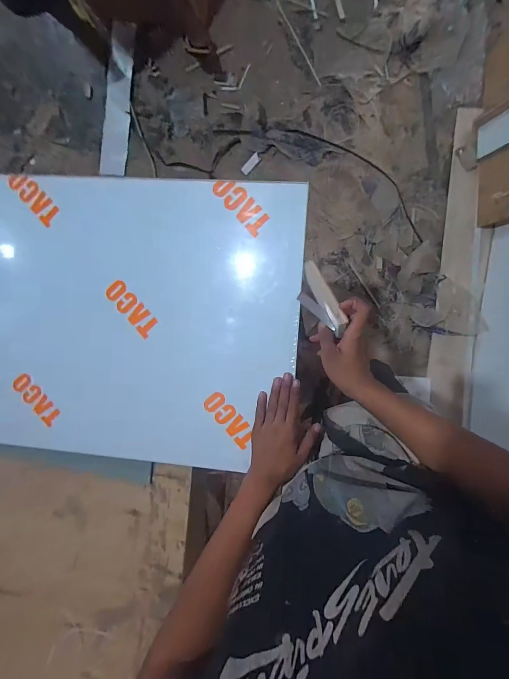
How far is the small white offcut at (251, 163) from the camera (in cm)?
131.1
